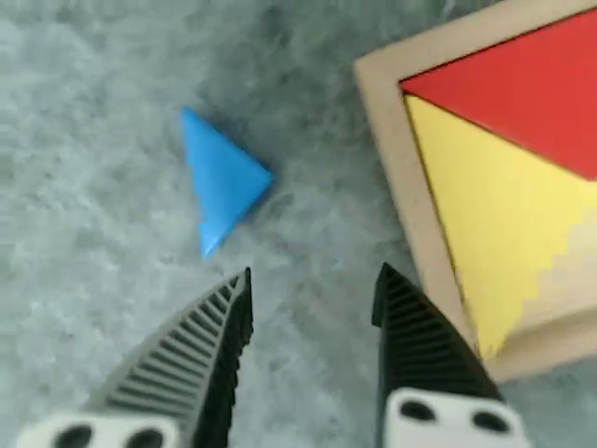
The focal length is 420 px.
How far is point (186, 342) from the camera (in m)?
0.09
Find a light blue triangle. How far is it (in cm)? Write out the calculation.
Pixel: (222, 176)
Edges: (193, 182), (268, 170)
Size in pixels = sqrt((268 - 193)^2 + (182 - 170)^2) = 76 px
Actual size: about 2.4 cm
Distance = focal length * actual size / size in pixels = 420 * 2.4 / 76 = 13.3 cm
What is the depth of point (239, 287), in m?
0.12
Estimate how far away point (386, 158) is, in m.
0.13
